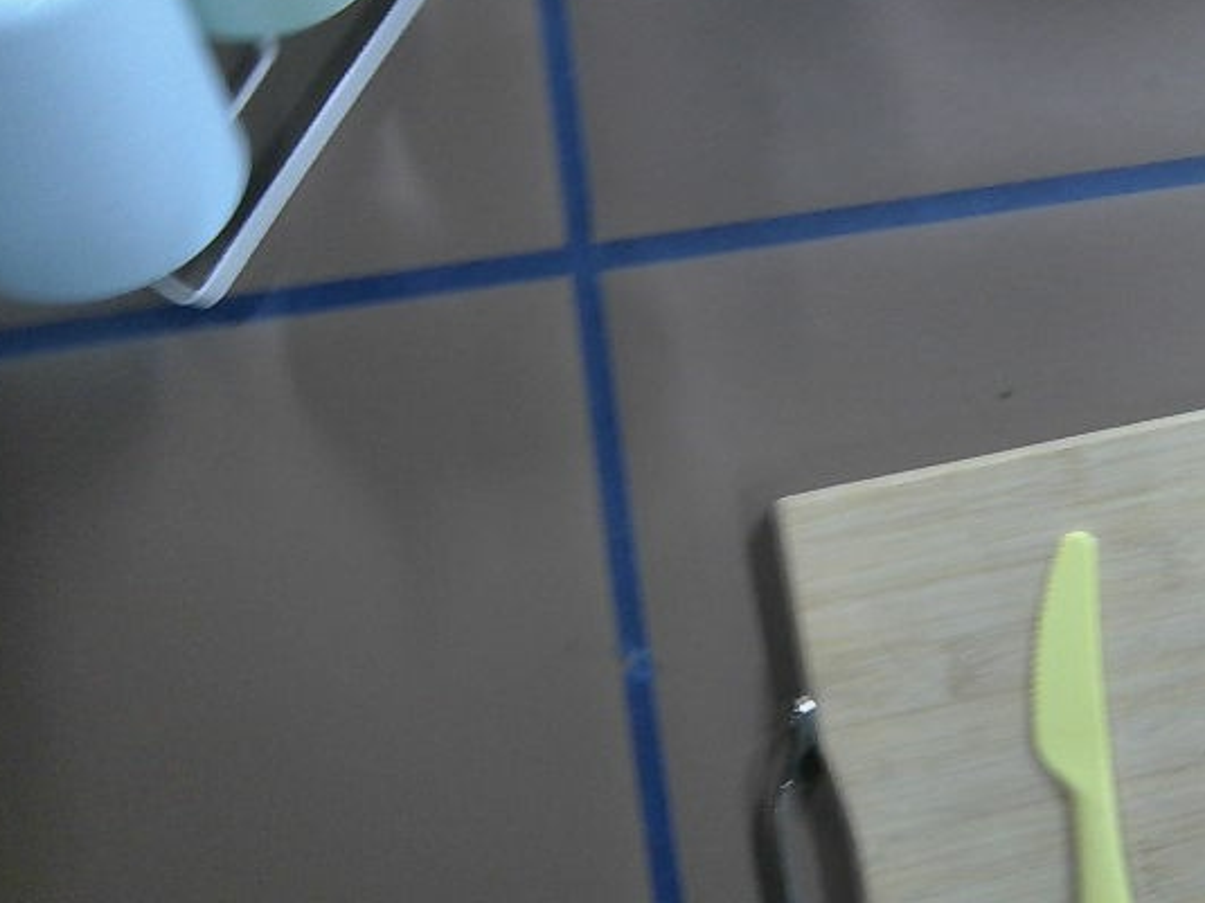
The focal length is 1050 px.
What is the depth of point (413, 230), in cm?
35.2
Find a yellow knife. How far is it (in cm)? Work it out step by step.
Position in the image: (1073, 728)
Edges: (1035, 723), (1106, 716)
Apparent size = sqrt((1106 - 1035)^2 + (723 - 716)^2) = 71 px
Actual size ≈ 2.4 cm
Depth = focal length * actual size / apparent size = 1050 * 2.4 / 71 = 35.5 cm
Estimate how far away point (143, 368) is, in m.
0.344
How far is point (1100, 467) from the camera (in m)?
0.343
